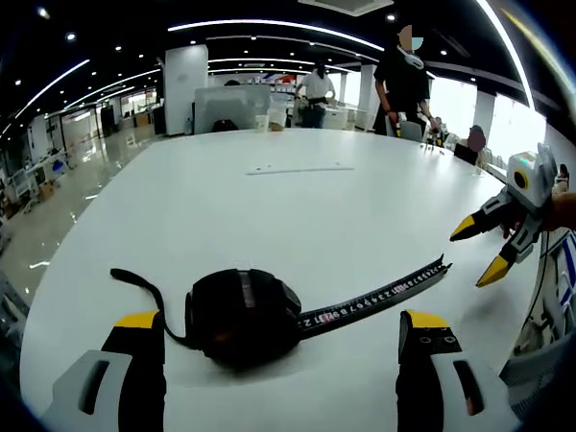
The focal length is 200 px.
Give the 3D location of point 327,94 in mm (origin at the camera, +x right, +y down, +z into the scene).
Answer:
(597, -1834, 2625)

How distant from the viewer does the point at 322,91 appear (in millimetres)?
2566

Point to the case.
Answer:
(243, 314)

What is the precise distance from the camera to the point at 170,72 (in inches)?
132.22

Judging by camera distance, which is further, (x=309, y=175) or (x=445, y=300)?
(x=309, y=175)

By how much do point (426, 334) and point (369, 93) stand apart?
640.6 centimetres

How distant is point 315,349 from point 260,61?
6.89 metres

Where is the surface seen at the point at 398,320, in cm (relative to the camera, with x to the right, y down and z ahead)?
(12.5, 11.6, 18.1)

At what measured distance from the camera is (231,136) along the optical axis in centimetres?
84.2

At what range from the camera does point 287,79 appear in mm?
5122

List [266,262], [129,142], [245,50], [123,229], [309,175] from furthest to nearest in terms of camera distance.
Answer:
1. [245,50]
2. [129,142]
3. [309,175]
4. [123,229]
5. [266,262]

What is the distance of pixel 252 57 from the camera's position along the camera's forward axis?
476.4cm

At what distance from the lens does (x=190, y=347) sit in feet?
0.49

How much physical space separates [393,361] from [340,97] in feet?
22.31

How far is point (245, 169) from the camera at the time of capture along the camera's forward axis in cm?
50.8

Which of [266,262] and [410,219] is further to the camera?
[410,219]

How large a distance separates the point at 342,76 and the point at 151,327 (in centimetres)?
703.8

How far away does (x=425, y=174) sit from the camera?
0.62 metres
